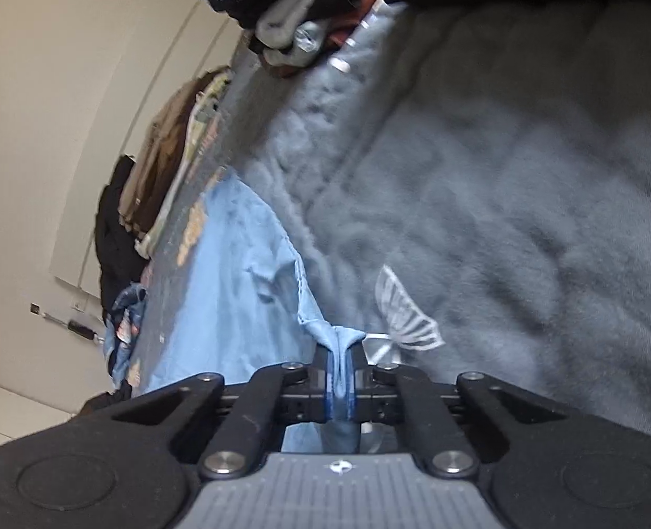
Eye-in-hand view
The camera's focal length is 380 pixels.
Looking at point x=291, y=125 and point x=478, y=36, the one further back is point x=291, y=125.
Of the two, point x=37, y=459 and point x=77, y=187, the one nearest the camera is point x=37, y=459.
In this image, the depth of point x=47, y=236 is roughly 1.65 m.
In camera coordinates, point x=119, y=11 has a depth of 1.28 m.
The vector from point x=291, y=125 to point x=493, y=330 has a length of 0.33 m.
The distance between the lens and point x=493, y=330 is 0.12 m.
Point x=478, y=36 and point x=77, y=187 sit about 1.87 m from each other.
